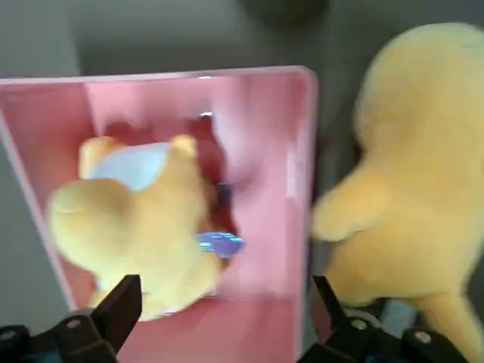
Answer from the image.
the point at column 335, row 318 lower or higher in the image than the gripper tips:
lower
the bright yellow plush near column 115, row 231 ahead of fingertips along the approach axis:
3.5 centimeters
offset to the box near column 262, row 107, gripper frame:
2.6 centimeters to the right, 11.2 centimeters up, 16.5 centimeters forward
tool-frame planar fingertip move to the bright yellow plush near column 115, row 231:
7.5 centimeters to the left, 1.7 centimeters up
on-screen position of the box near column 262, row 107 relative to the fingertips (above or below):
above
